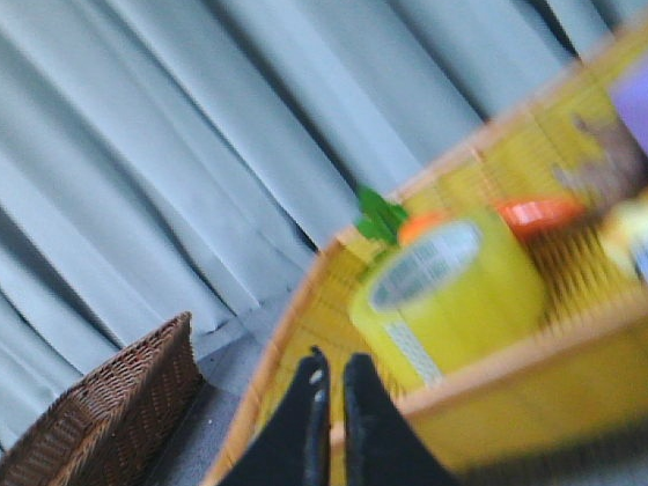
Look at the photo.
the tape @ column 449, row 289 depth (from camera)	310 mm
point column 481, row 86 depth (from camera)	608 mm
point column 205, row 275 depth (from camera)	776 mm
